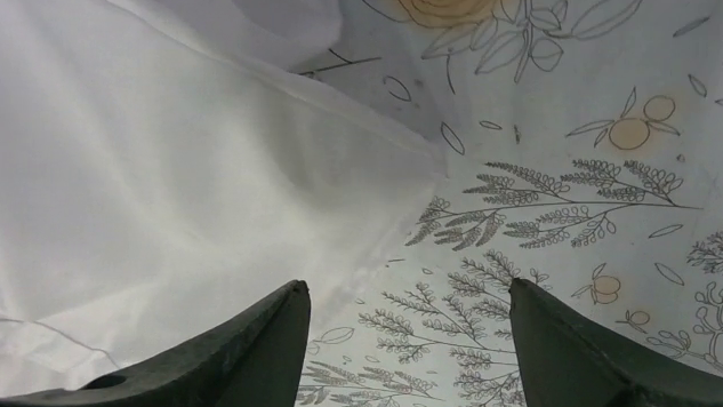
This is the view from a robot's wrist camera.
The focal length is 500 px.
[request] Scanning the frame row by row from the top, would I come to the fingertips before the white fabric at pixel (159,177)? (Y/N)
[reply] N
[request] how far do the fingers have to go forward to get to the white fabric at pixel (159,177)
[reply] 0.056 m
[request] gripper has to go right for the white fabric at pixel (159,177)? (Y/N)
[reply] N
